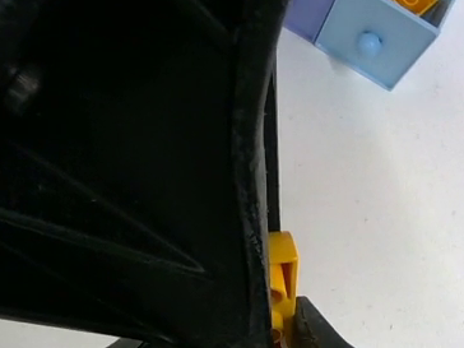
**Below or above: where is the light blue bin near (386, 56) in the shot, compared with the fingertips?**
Above.

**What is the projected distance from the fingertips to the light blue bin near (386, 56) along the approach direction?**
10.6in.

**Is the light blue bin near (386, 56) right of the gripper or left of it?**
Right.

